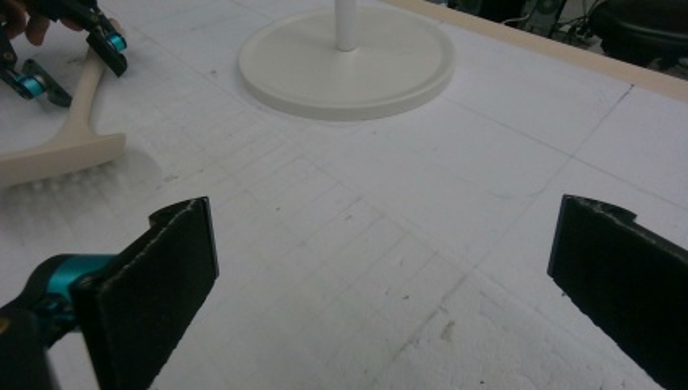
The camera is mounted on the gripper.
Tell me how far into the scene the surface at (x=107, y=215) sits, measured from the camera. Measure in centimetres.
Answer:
About 22.0 centimeters
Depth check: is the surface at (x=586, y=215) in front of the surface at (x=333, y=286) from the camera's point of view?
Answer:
Yes
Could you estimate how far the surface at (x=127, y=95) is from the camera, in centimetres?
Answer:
About 31.7 centimeters
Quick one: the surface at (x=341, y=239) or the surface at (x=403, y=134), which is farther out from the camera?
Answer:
The surface at (x=403, y=134)
